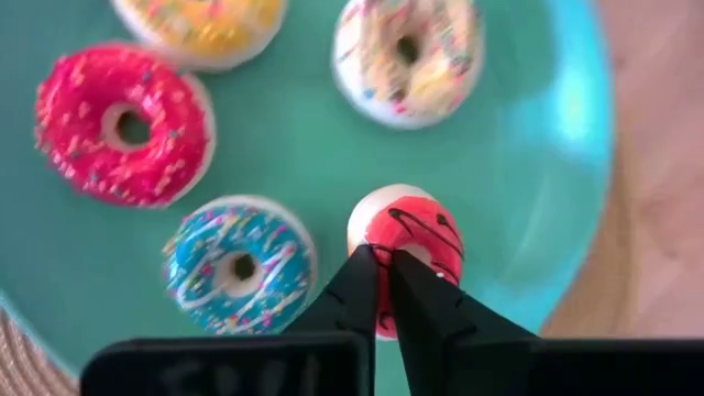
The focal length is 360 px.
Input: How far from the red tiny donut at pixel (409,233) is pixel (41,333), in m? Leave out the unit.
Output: 0.137
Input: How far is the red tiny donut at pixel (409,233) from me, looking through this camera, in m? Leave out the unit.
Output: 0.108
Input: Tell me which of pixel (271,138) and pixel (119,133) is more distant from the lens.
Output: pixel (271,138)
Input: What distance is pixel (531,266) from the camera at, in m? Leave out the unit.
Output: 0.162
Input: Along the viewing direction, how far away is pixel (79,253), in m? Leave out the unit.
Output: 0.136
